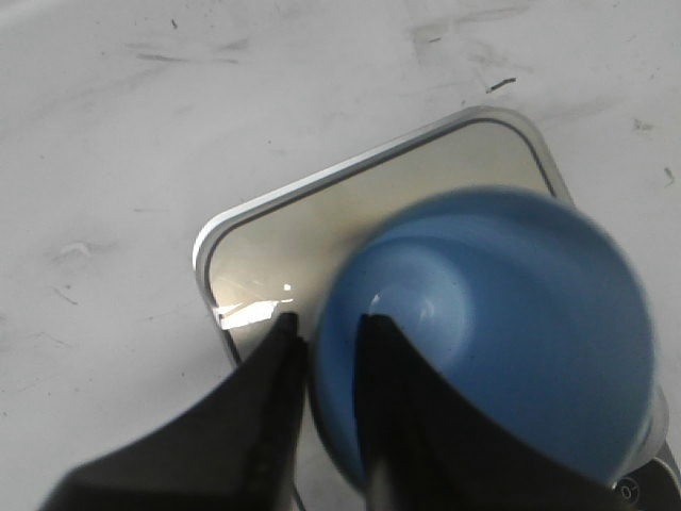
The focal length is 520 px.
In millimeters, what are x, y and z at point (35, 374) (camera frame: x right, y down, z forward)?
(-128, 60, 220)

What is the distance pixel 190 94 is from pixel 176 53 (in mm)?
20

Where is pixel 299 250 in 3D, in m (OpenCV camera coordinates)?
(-0.015, 0.007, 0.191)

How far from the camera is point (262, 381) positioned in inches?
3.52

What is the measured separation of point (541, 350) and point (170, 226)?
0.156m

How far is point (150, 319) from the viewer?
22.4 centimetres

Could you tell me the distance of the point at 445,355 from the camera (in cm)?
18.9

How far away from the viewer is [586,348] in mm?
155

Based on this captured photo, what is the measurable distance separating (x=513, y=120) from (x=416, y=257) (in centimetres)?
6.5

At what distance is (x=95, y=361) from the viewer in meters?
0.222

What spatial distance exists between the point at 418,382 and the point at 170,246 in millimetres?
162

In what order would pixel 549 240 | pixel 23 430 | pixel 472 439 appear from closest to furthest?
pixel 472 439 → pixel 549 240 → pixel 23 430

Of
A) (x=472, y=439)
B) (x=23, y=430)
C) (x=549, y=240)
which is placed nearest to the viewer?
(x=472, y=439)

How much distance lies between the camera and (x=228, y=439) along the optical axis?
0.070m

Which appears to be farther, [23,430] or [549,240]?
[23,430]

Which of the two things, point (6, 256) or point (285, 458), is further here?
point (6, 256)

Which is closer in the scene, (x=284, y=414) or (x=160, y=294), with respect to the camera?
(x=284, y=414)

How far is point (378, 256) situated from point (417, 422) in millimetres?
115

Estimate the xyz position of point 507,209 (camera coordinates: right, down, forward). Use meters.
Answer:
(0.057, -0.008, 0.180)

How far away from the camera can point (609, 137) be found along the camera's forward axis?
24.1 centimetres

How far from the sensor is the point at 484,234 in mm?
179

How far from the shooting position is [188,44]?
0.236 m

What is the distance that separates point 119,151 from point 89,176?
0.016 meters
